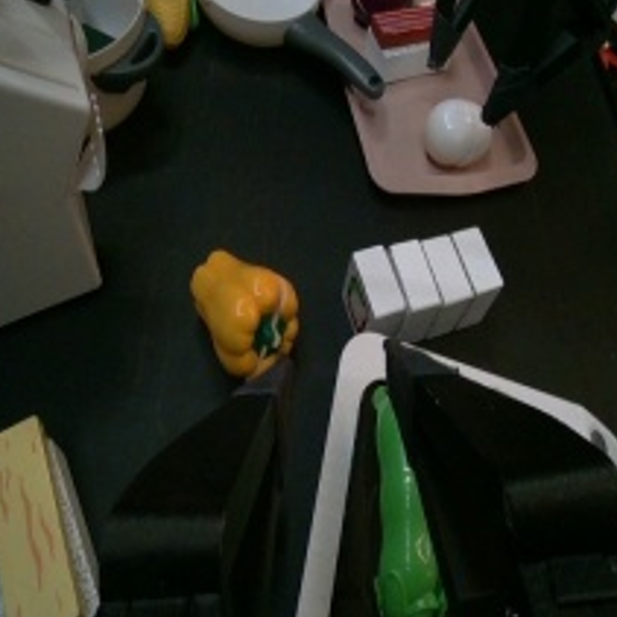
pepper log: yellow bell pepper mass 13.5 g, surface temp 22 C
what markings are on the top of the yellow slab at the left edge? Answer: It has wavy orange-brown streaks running along it.
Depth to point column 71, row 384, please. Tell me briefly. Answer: Approximately 0.270 metres.
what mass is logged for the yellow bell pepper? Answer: The logged mass is 13.5 g.
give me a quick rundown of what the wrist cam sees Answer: The view is of a dark tabletop with toy food and kitchenware spread over it, and black gripper fingers in the foreground. A yellow bell pepper sits near the middle, with a row of white blocks to its right and a long green item inside a white-rimmed object below. Along the top there's a pan with a dark handle and a pink tray carrying a white ball-like item and other pieces.
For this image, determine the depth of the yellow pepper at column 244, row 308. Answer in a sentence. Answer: Its depth is about 0.243 metres.
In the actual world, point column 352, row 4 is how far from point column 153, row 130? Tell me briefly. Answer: roughly 0.222 metres
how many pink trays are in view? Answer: just one
